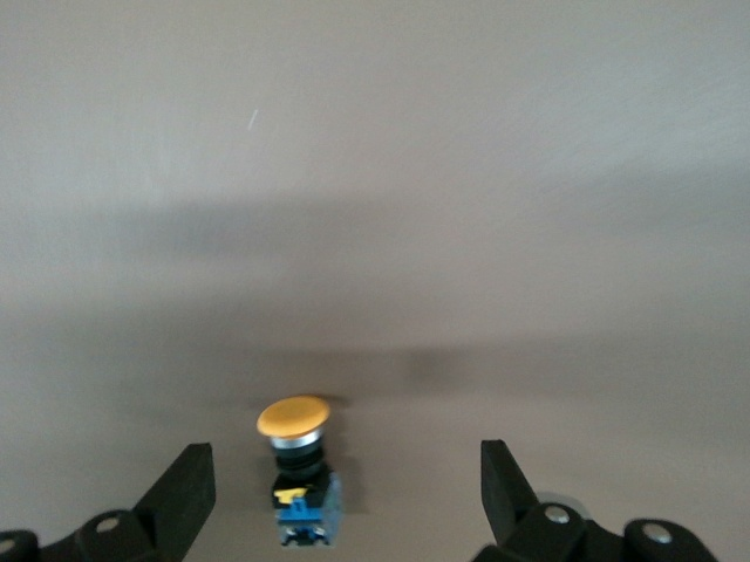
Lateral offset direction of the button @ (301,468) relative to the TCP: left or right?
left
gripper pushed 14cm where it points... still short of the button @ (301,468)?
Nope
